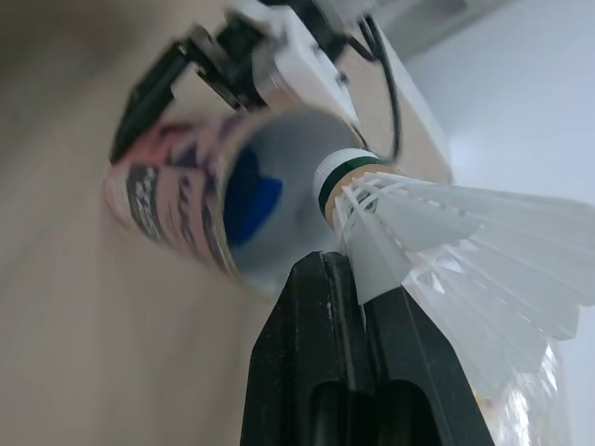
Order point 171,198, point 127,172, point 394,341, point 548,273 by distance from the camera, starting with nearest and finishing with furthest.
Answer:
point 394,341
point 548,273
point 171,198
point 127,172

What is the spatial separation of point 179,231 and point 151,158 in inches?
1.83

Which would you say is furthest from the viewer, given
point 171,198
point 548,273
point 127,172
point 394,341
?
point 127,172

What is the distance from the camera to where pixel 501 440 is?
34.8 cm

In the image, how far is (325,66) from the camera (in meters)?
0.185

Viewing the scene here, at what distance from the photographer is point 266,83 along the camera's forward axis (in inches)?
6.96

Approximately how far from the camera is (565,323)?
9.1cm

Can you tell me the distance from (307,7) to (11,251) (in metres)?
0.198

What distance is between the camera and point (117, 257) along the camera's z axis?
0.738ft

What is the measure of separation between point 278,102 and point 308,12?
0.073 m

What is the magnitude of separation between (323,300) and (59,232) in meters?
0.191

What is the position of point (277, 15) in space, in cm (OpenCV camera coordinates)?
(-1.0, -10.0, 18.6)

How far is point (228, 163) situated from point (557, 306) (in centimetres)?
9.6

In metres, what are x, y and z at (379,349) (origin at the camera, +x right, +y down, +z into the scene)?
(0.013, 0.020, 0.060)

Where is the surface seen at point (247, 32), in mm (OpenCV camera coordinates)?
(-26, -100, 202)

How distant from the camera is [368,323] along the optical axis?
0.211 ft

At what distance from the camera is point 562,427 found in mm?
347

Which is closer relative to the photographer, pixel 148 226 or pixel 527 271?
pixel 527 271

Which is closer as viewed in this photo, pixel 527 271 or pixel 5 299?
pixel 527 271

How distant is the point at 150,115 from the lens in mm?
212

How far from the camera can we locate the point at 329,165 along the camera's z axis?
99 millimetres

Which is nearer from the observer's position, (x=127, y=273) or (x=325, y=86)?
(x=325, y=86)

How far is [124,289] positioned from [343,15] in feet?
0.658
